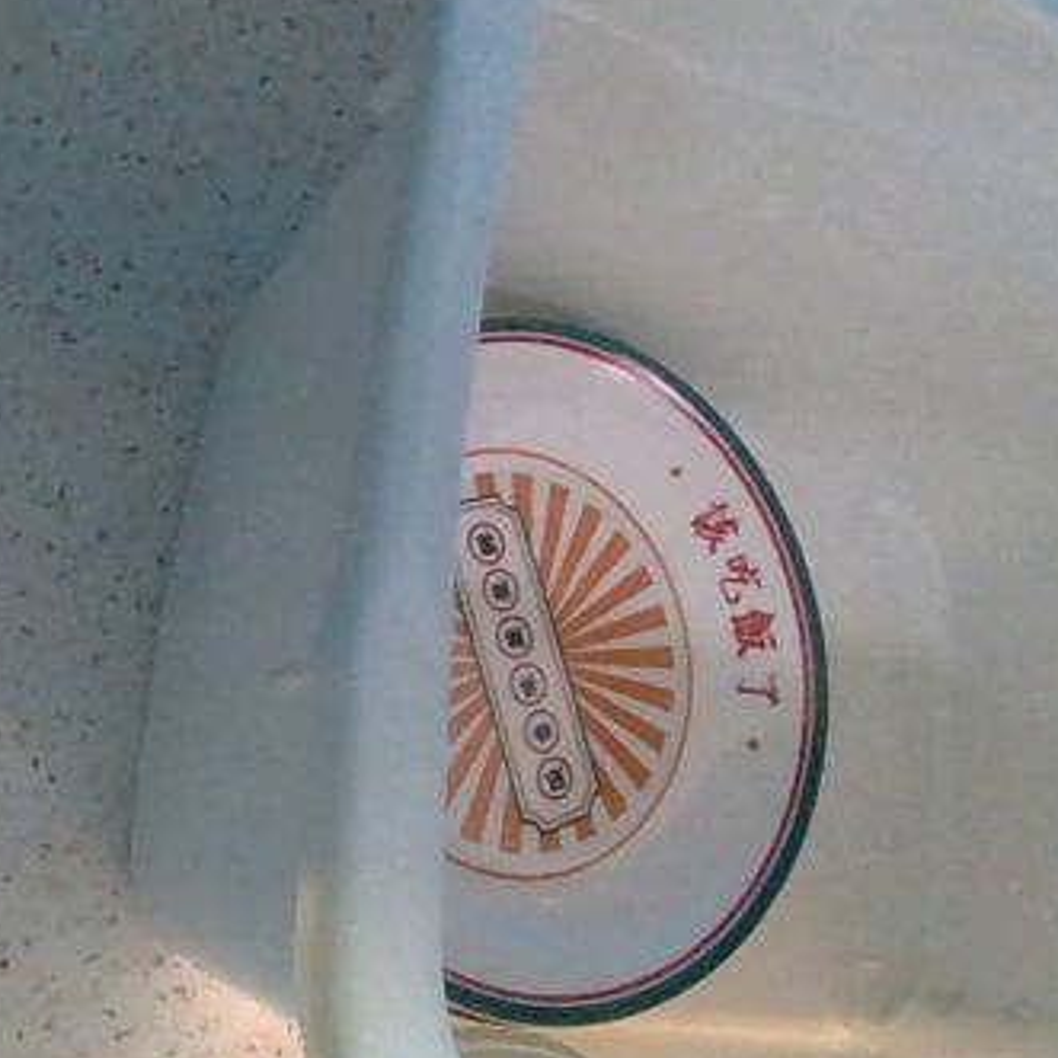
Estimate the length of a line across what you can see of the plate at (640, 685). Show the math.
Physical size ≈ 17.4 cm
Opposite edges: (625, 1014), (651, 359)
Size in pixels = √((651 - 625)² + (1014 - 359)²) = 656 px
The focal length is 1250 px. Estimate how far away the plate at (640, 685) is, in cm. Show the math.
Depth = focal length × physical size / size in pixels = 1250 × 17.4 / 656 = 33.2 cm
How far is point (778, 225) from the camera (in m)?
0.31
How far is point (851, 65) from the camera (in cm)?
25.1
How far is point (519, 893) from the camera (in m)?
0.31
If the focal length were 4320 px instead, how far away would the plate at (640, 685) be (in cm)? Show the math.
Depth = focal length × physical size / size in pixels = 4320 × 17.4 / 656 = 114.6 cm
